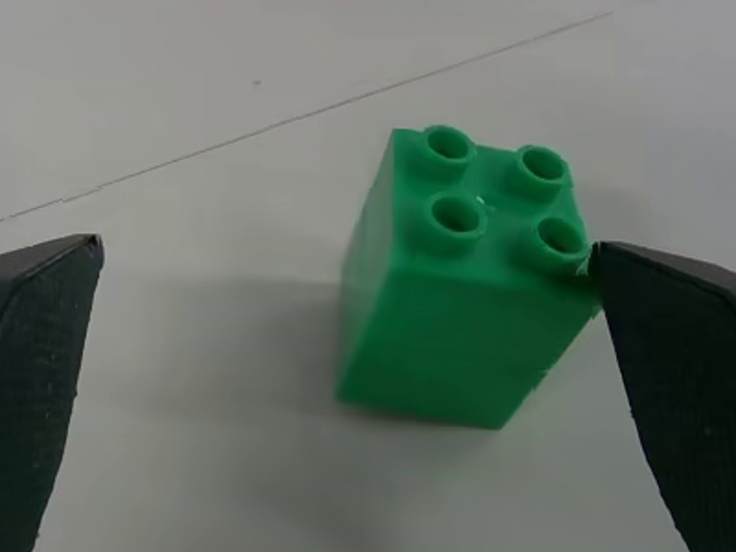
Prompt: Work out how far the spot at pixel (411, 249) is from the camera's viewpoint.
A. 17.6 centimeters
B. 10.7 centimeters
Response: B

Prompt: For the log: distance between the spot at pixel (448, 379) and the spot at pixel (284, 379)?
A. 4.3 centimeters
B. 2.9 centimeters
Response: B

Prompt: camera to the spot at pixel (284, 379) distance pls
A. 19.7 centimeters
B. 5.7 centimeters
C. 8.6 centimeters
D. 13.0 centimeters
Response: D

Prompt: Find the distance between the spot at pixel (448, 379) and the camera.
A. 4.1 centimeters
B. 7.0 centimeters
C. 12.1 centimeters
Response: C

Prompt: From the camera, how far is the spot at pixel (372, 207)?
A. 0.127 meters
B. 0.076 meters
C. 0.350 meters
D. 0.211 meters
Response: A

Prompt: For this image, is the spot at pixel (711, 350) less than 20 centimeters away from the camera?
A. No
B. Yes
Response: B

